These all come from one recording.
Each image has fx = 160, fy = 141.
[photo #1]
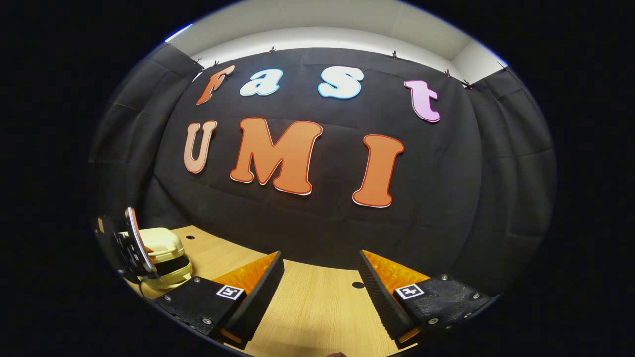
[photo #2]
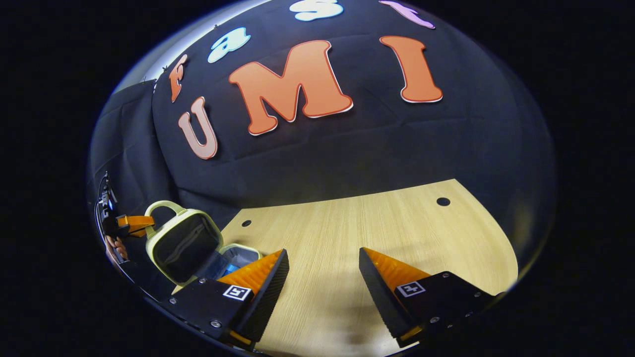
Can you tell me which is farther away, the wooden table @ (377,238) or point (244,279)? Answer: The wooden table @ (377,238)
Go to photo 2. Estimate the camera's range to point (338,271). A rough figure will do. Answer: About 36 centimetres
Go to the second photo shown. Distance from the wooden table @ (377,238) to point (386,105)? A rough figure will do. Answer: About 45 centimetres
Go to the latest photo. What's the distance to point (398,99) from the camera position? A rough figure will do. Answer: About 37 centimetres
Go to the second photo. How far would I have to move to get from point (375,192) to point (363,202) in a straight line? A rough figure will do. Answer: About 6 centimetres
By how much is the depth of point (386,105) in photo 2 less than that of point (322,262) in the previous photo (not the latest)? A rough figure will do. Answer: 24 centimetres
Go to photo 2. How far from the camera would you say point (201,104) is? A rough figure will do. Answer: About 44 centimetres
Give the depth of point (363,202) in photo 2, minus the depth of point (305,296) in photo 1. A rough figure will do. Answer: 19 centimetres
